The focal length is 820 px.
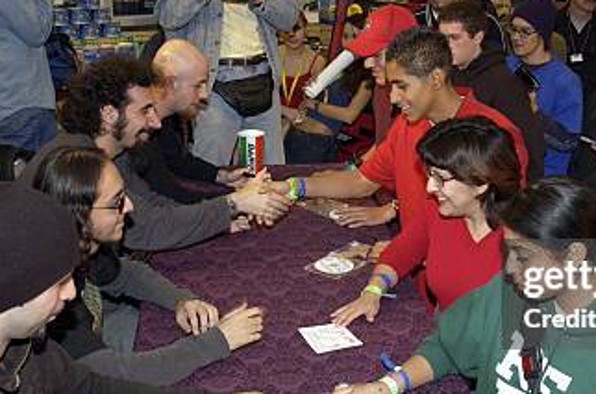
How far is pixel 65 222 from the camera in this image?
5.35 feet

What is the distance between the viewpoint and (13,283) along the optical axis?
154 centimetres

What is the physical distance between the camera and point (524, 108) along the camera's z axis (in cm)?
346

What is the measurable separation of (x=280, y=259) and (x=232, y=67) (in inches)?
69.8

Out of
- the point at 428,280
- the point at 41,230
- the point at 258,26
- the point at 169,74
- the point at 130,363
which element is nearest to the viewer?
the point at 41,230

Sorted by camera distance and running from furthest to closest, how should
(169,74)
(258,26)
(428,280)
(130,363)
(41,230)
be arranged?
(258,26), (169,74), (428,280), (130,363), (41,230)

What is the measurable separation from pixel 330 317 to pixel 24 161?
120 cm

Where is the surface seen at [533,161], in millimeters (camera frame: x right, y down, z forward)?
(985, -146, 3320)

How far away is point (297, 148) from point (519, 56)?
147 centimetres

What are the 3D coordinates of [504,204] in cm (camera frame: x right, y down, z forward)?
(55, 2, 214)

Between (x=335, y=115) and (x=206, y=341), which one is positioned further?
(x=335, y=115)

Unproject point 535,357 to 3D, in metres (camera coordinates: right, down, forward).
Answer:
(0.53, 0.36, 1.79)

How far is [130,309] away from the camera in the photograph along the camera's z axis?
2.88 metres

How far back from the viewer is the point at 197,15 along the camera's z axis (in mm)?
4347

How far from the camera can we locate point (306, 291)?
2.63 meters

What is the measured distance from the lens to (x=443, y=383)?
207 centimetres

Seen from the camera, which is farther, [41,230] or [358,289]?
[358,289]

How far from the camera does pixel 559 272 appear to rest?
178cm

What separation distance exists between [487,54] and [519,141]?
1124 millimetres

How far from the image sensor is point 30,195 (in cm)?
162

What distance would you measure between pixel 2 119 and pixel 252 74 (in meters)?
1.27

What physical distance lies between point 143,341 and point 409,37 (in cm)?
145

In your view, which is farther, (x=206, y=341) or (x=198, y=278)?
(x=198, y=278)
